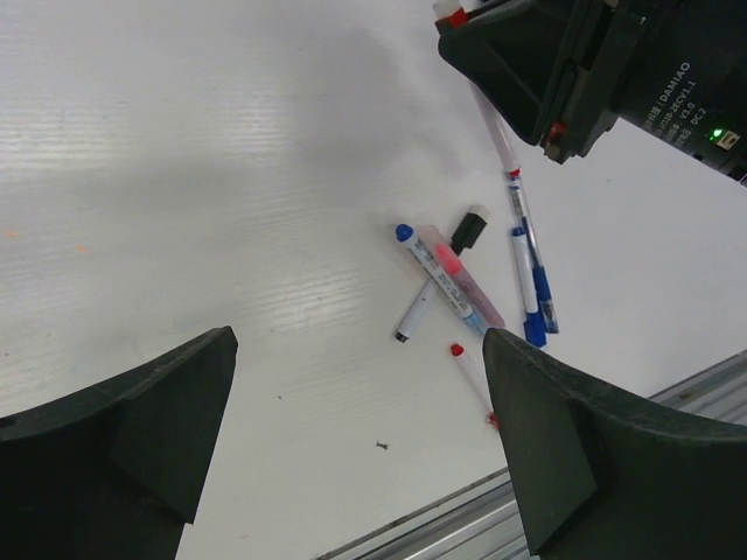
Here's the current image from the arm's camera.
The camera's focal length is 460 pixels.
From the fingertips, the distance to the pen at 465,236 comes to 191mm.
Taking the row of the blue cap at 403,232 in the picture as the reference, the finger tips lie below it.
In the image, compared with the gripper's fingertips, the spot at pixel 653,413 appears lower.
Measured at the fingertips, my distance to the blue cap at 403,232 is 140mm.
